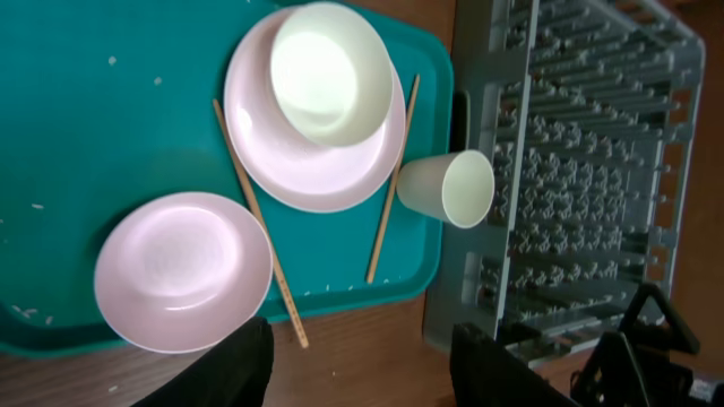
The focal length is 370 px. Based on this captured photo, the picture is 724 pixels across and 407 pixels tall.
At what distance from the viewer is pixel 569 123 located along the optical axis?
1.837 feet

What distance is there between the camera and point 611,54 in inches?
21.96

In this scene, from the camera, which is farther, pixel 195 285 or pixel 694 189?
pixel 694 189

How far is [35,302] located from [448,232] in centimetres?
38.6

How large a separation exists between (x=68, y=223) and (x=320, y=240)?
20.5 cm

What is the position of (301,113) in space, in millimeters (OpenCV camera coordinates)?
(-58, -85, 344)

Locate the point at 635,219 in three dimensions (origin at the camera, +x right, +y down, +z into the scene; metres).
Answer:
(0.507, 0.028, 0.678)

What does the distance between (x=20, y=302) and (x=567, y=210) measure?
655mm

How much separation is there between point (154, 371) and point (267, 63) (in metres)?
0.277

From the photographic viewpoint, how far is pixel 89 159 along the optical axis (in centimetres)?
26.5

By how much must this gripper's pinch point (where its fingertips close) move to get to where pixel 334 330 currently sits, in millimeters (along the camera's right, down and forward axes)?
(-30, 103, 304)

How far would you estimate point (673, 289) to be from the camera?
78.4 centimetres

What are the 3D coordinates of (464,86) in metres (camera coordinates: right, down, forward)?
(0.120, -0.140, 0.433)

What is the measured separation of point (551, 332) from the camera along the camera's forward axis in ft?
1.711

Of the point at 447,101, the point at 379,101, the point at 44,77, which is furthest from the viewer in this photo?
the point at 447,101

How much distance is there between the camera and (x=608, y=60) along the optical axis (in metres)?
0.560

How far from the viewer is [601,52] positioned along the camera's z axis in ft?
1.787

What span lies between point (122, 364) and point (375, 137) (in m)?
0.302

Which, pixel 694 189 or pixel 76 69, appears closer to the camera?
pixel 76 69

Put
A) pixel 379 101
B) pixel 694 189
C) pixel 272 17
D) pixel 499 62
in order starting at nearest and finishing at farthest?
pixel 272 17, pixel 379 101, pixel 499 62, pixel 694 189

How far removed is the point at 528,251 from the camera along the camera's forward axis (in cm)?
54.1

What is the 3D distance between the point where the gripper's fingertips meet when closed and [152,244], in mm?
247

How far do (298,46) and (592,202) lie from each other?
0.553 meters

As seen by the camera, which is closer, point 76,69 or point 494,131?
point 76,69

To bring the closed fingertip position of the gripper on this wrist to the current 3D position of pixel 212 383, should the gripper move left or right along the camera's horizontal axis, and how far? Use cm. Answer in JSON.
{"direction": "left", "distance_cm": 2.4}

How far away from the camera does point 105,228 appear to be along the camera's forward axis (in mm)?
275

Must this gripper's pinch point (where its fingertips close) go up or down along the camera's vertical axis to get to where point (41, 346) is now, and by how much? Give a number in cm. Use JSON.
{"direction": "down", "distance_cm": 6.5}
